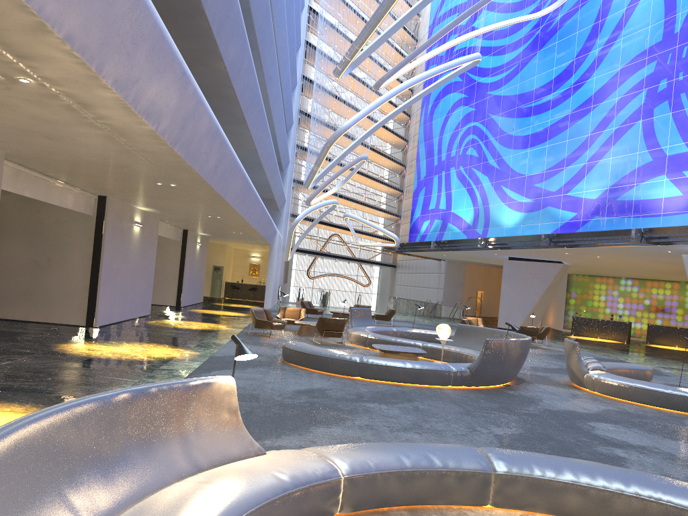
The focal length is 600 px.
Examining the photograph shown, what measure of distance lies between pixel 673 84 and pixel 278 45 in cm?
1549

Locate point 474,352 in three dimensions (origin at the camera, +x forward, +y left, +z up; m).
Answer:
(14.23, -3.12, -1.77)

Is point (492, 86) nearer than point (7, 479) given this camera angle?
No

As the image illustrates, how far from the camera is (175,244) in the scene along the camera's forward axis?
2627 centimetres

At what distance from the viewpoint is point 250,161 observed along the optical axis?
2649cm

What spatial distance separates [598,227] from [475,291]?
76.5ft

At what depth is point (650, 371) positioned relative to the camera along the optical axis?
1476 cm

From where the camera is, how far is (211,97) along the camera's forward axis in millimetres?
17212

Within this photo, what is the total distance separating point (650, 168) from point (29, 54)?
23.5 meters

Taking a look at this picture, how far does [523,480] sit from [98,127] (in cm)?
642

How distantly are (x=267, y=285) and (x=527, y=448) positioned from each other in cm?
2559

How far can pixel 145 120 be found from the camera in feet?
22.9

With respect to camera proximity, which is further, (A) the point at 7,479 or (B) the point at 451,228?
(B) the point at 451,228

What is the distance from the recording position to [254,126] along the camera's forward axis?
1798 cm

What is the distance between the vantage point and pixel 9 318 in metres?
15.3

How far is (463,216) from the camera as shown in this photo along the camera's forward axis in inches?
1401

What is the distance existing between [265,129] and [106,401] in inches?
676

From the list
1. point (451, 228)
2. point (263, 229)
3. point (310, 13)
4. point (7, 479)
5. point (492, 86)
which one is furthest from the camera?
point (310, 13)

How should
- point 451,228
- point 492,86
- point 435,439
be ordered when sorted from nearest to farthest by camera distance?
point 435,439, point 492,86, point 451,228

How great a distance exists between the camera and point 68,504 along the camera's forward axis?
118 inches

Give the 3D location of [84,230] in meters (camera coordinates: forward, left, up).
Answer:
(15.48, 6.73, 1.24)

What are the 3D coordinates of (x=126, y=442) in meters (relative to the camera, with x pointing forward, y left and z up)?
(3.67, 1.34, -1.01)
